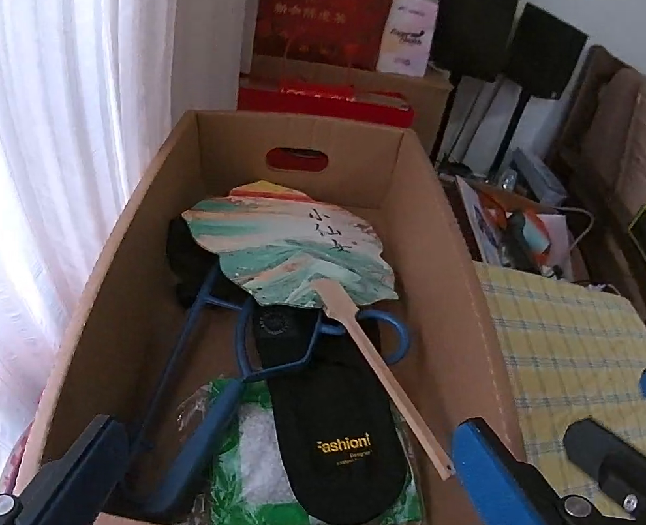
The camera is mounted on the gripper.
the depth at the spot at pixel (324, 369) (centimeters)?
Around 29.2 centimeters.
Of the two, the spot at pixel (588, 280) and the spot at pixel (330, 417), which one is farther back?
It's the spot at pixel (588, 280).
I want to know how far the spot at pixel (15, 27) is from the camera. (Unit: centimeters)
The spot at pixel (15, 27) sits about 17.5 centimeters away.
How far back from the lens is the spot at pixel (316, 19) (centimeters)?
I'd estimate 60.3 centimeters.
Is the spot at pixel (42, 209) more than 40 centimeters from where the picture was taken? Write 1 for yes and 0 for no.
0
